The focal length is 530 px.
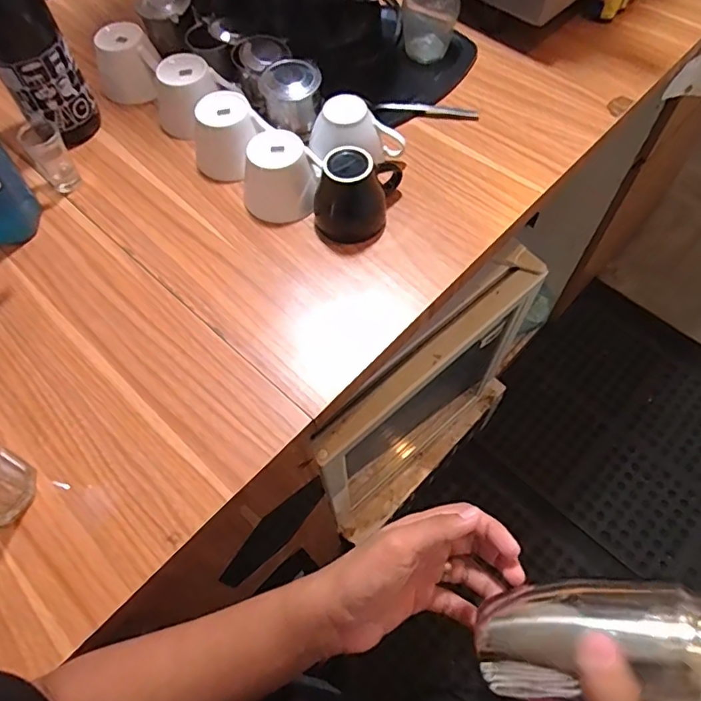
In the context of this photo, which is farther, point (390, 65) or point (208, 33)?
point (390, 65)

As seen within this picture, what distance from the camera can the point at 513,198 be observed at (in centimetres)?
61.1

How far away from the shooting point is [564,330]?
1.615 m

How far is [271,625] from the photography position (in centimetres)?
34.8

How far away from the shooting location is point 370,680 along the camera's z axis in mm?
1270

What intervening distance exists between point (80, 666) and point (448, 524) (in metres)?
0.281

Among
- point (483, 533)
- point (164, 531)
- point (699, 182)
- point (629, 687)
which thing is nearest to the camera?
point (629, 687)

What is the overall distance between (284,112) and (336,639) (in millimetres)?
561

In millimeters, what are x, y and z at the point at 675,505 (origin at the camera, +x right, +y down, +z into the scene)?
(841, 401, 1381)

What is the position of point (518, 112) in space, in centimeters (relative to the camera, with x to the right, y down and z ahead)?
(21.4, -30.3, 67.8)

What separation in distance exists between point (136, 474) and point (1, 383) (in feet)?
0.586

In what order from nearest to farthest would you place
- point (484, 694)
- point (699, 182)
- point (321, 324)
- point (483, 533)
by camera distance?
1. point (483, 533)
2. point (321, 324)
3. point (484, 694)
4. point (699, 182)

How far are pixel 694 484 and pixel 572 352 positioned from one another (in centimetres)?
46.3

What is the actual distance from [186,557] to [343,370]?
21.0 cm

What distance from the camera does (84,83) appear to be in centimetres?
64.5

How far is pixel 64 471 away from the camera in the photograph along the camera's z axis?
18.45 inches

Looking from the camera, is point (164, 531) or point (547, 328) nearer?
point (164, 531)

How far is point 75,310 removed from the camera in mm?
553

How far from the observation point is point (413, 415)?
1211 millimetres

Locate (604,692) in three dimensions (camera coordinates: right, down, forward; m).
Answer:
(0.122, 0.164, 0.256)

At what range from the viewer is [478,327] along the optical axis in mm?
757

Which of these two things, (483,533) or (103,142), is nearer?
(483,533)

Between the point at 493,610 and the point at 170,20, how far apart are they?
78.2 cm
